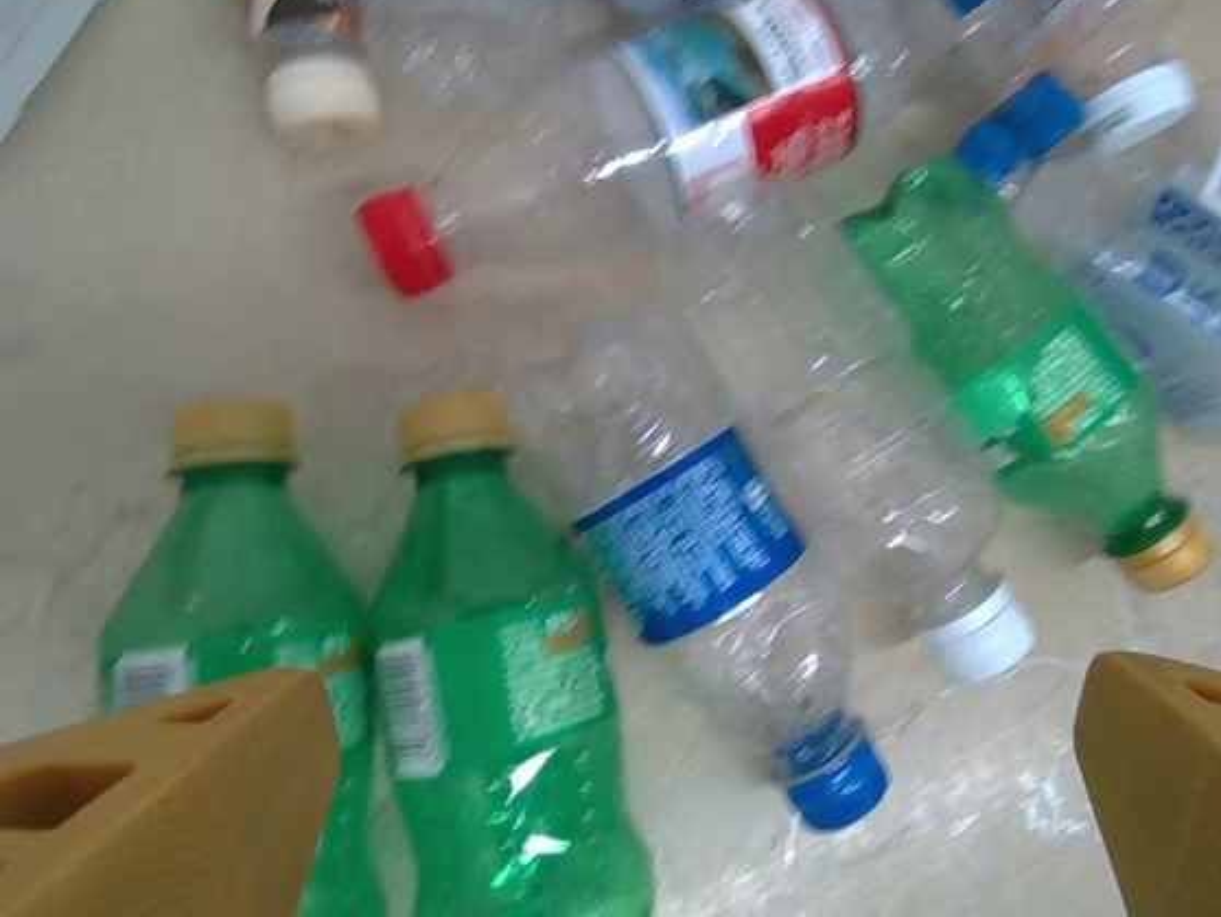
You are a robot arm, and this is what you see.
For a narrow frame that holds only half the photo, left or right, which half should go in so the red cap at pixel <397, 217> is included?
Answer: left
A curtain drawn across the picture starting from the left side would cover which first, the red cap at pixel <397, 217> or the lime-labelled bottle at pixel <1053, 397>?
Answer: the red cap
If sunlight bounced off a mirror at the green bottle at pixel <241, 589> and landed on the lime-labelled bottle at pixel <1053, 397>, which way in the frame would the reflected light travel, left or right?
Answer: right
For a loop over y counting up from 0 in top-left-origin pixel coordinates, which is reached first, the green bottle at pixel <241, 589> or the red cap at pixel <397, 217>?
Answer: the red cap
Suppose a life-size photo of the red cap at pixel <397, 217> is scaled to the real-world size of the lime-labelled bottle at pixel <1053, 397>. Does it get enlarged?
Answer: yes
